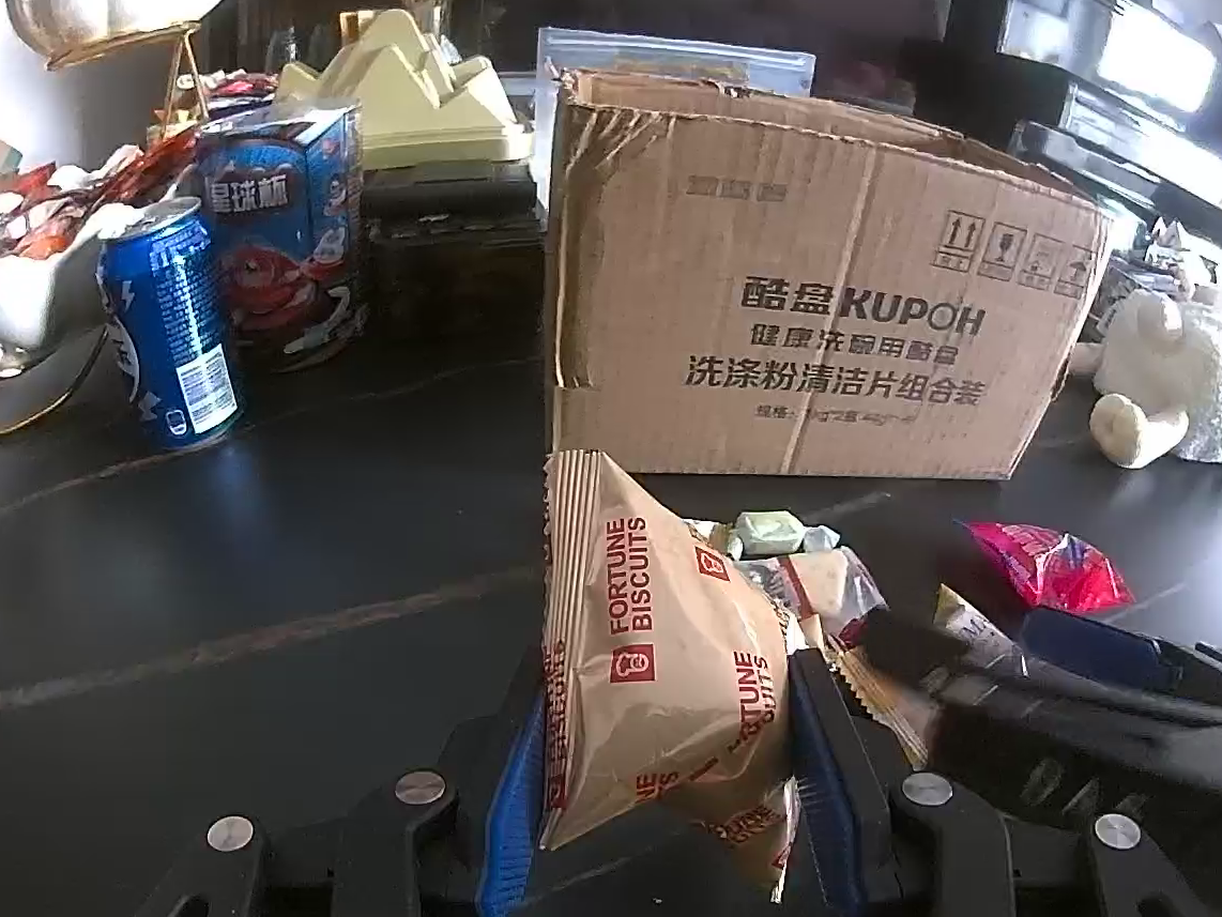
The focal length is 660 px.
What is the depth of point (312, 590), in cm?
21.3
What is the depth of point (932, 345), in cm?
25.3
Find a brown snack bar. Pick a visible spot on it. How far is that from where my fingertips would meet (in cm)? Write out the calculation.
Where the fingertips would meet: at (670, 671), depth ≈ 13.1 cm
Brown snack bar: at (665, 653), depth ≈ 10.0 cm
Forward = object depth - fingertip depth = 10.0 - 13.1 = -3.1 cm
Right of the fingertips ≈ -0.1 cm
Down from the fingertips ≈ -1.1 cm
Distance = √(forward² + right² + down²) = √((-3.1)² + (-0.1)² + (-1.1)²) = 3.3 cm
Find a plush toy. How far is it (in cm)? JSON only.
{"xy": [1193, 378], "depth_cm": 34.3}
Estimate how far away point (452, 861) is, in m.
0.066
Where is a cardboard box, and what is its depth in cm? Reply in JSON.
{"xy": [783, 286], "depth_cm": 22.9}
